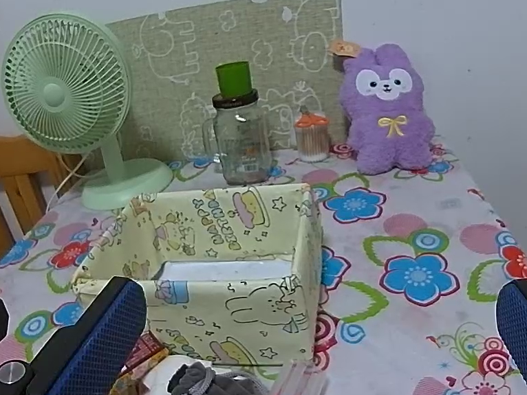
**If this photo were flipped top-to-bottom, would the purple plush bunny be to the right or left of the green desk fan?
(A) left
(B) right**
B

**Viewing this photo upside down, on which side of the green desk fan does the purple plush bunny appear: left or right?
(A) left
(B) right**
A

